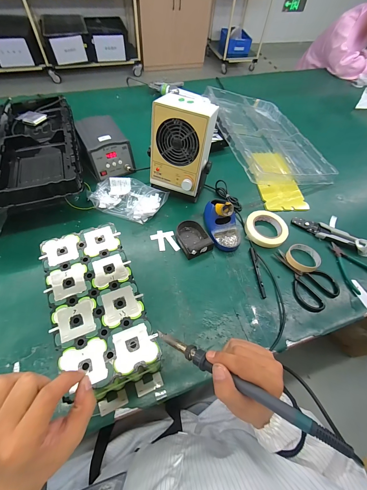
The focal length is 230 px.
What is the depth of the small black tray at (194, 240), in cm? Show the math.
Edge pixels: (183, 221), (202, 254)
Physical size ≈ 10.1 cm
Apparent size = sqrt((202 - 183)^2 + (254 - 221)^2) = 38 px
Distance from the camera = focal length * physical size / apparent size = 230 * 10.1 / 38 = 61.1 cm
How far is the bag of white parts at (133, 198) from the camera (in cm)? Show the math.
Edge pixels: (96, 186), (161, 207)
Physical size ≈ 20.1 cm
Apparent size = sqrt((161 - 96)^2 + (207 - 186)^2) = 68 px
Distance from the camera = focal length * physical size / apparent size = 230 * 20.1 / 68 = 68.0 cm
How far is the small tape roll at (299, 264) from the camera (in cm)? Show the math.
Edge pixels: (285, 258), (320, 258)
Physical size ≈ 9.5 cm
Apparent size = 320 - 285 = 35 px
Distance from the camera = focal length * physical size / apparent size = 230 * 9.5 / 35 = 62.4 cm
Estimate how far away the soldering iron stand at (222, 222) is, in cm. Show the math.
Edge pixels: (215, 199), (228, 252)
Physical size ≈ 14.8 cm
Apparent size = sqrt((228 - 215)^2 + (252 - 199)^2) = 55 px
Distance from the camera = focal length * physical size / apparent size = 230 * 14.8 / 55 = 61.9 cm
